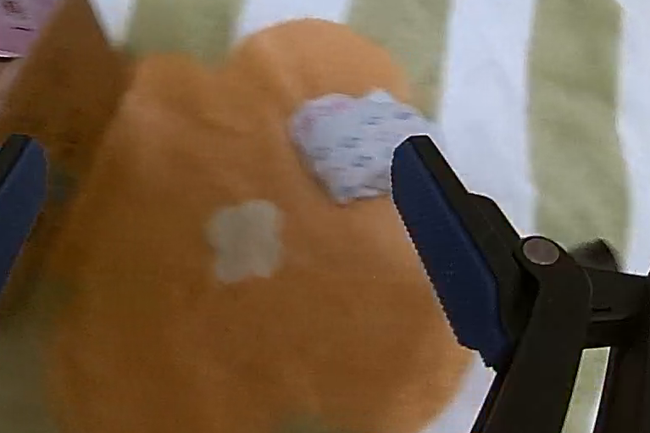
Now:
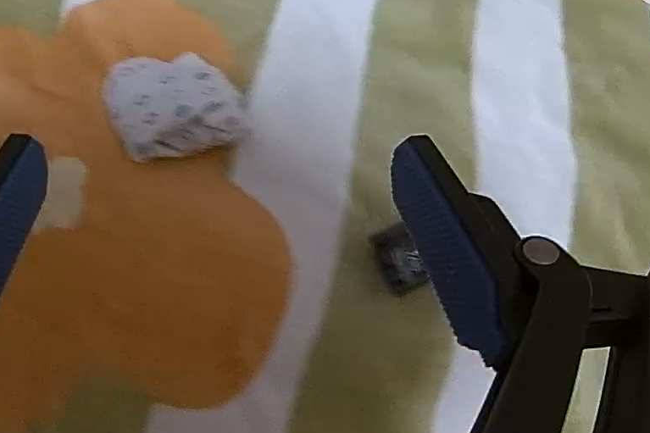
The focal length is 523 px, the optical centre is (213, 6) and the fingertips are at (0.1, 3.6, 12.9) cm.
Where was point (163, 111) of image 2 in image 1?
[374, 154]
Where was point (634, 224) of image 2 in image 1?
out of view
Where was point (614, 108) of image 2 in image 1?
out of view
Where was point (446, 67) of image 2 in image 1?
[595, 101]
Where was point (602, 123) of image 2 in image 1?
out of view
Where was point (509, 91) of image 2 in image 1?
[648, 124]
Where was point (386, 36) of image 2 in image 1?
[543, 69]
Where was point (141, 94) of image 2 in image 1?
[350, 136]
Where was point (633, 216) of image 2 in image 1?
out of view
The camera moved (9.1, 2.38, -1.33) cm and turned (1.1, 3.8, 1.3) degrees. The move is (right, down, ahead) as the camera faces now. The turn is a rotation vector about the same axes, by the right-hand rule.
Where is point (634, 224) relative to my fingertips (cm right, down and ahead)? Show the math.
In image 1: out of view, so can't triangulate
Estimated depth ~ 19.9 cm
Right of the camera ~ 23.3 cm
Down from the camera ~ 12.0 cm
Offset = (right, down, depth) - fingertips = (23.3, 12.0, 19.9) - (0.1, 3.6, 12.9) = (23.2, 8.4, 7.0) cm
Would closing now pinch that exact spot? no
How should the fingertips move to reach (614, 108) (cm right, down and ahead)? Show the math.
In image 1: out of view, so can't triangulate
Estimated depth ~ 24.3 cm
Right of the camera ~ 24.3 cm
Down from the camera ~ 6.2 cm
Offset = (right, down, depth) - fingertips = (24.3, 6.2, 24.3) - (0.1, 3.6, 12.9) = (24.2, 2.6, 11.4) cm
Would closing now pinch that exact spot? no
